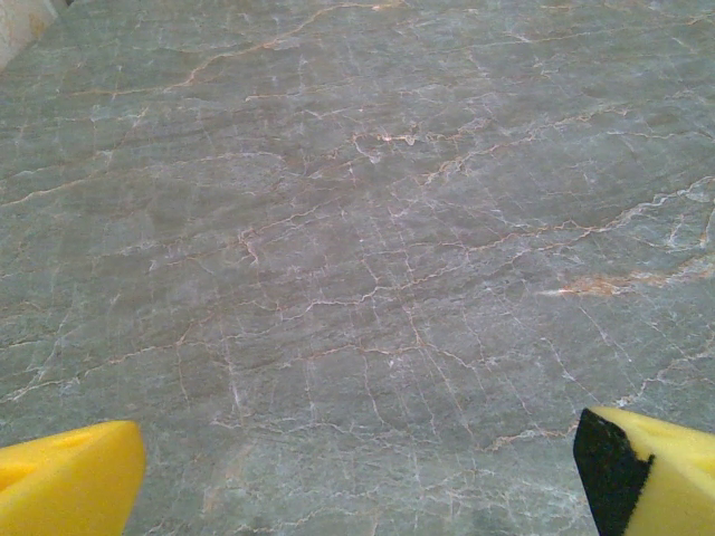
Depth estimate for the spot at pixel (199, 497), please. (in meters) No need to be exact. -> 0.15 meters
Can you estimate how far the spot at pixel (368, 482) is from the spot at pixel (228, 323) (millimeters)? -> 85 millimeters
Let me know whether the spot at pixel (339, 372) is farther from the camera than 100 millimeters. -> Yes
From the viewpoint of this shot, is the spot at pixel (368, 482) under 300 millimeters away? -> Yes
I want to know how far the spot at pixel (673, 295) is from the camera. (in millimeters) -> 182 millimeters
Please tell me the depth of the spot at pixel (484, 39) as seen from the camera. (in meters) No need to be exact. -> 0.31 meters
